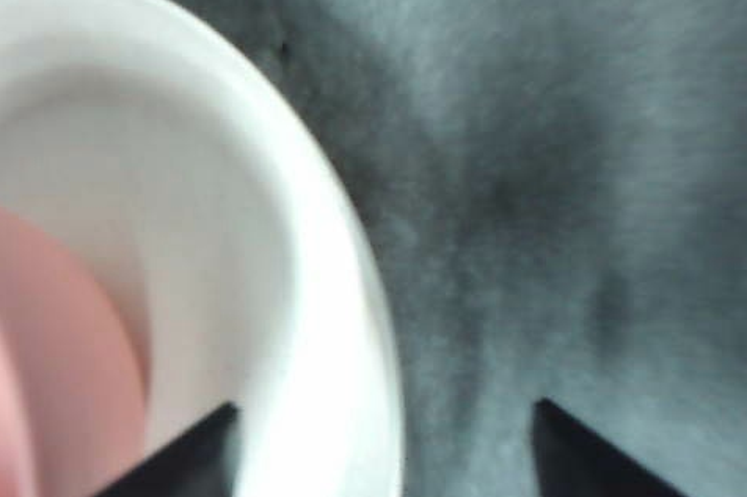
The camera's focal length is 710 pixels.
Report fingertip-to-white plate at x=54, y=91 range.
5.6 in.
